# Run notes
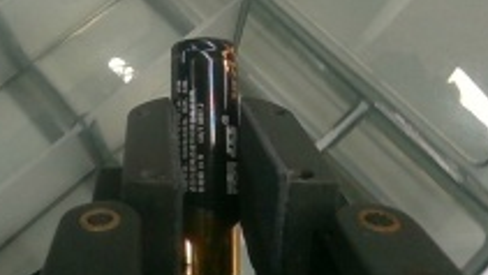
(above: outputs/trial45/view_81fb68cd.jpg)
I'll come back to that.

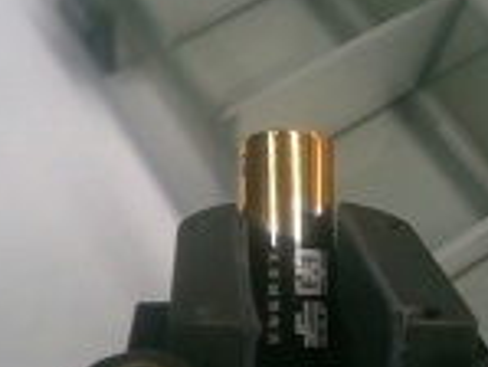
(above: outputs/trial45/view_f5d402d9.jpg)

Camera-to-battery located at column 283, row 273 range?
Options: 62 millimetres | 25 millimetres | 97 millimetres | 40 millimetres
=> 97 millimetres
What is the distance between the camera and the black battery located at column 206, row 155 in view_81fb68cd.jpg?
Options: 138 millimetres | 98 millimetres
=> 98 millimetres
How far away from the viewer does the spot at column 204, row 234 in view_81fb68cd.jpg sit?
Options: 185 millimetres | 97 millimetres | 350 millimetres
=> 97 millimetres
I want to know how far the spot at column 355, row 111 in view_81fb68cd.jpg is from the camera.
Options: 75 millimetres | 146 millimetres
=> 146 millimetres
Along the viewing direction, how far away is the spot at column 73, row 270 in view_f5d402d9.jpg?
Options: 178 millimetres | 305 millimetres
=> 178 millimetres
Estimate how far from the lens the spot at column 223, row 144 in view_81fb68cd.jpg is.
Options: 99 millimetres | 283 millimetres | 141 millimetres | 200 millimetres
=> 99 millimetres
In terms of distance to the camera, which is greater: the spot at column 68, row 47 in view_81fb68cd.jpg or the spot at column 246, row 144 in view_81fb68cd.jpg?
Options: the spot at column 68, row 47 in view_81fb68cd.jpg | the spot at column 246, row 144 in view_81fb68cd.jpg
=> the spot at column 68, row 47 in view_81fb68cd.jpg
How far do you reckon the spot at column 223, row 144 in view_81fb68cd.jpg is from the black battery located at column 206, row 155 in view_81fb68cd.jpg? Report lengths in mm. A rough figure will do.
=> 4 millimetres
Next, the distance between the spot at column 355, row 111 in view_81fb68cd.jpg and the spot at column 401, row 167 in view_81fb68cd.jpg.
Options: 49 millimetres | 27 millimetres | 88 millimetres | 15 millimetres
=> 49 millimetres
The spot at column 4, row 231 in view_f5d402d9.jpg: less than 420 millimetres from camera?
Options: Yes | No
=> Yes
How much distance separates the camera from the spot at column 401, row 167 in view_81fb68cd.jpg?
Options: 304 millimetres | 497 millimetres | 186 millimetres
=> 186 millimetres
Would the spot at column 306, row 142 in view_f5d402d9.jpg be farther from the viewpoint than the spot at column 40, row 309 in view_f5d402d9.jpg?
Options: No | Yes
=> No
